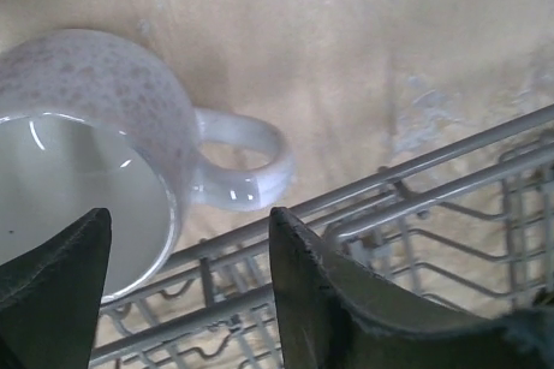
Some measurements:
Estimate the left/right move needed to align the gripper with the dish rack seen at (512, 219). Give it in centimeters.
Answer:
Right: 19.0 cm
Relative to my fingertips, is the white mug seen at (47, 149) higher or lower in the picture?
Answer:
Higher
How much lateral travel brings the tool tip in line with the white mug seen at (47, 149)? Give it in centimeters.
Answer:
Left: 7.4 cm
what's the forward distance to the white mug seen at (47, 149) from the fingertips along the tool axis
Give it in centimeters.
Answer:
6.9 cm
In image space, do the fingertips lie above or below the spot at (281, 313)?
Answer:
Above
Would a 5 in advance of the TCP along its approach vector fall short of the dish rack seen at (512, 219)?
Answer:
No
